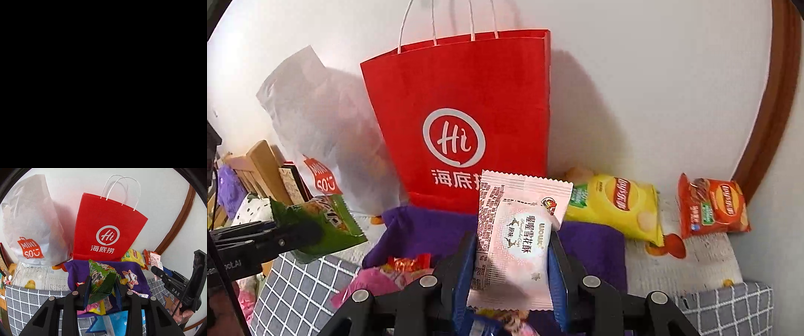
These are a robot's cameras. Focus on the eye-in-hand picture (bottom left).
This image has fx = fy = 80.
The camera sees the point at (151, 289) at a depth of 13.9 inches.
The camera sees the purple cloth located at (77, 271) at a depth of 11.6 inches.
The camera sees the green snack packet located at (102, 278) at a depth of 3.9 inches.
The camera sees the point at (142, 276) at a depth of 14.2 inches.
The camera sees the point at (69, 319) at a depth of 1.6 inches.
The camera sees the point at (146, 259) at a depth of 20.5 inches.
